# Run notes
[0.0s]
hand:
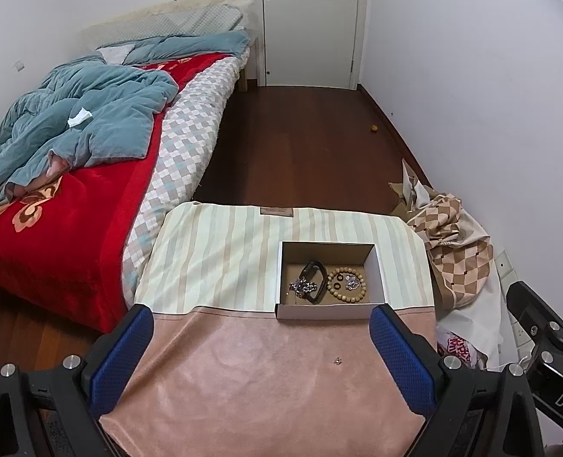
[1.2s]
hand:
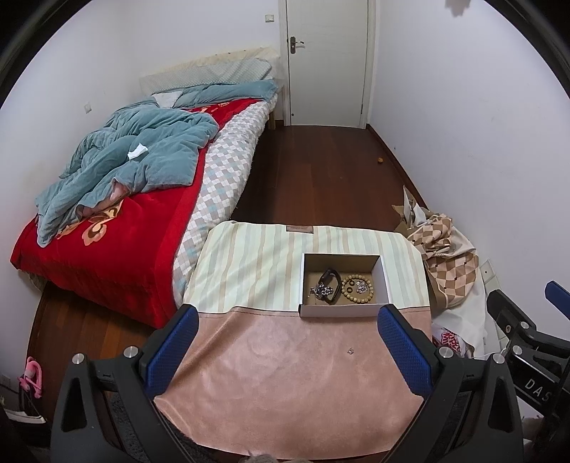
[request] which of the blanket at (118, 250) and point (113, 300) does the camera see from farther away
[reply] Point (113, 300).
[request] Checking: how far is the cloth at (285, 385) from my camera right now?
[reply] 35.2 centimetres.
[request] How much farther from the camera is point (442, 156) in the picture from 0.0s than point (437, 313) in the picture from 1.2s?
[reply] 39.2 centimetres.
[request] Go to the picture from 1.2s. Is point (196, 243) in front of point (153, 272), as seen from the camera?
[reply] No.
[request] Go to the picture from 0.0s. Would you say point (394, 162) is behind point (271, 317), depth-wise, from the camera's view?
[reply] Yes.
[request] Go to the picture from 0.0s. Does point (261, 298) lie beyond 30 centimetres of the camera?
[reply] Yes.
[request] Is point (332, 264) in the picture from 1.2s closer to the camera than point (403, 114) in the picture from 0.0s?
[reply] Yes.
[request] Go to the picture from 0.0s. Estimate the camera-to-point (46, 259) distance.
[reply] 43.3 centimetres.
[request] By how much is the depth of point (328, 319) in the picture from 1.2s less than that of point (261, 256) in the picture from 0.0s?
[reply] 7.4 centimetres.
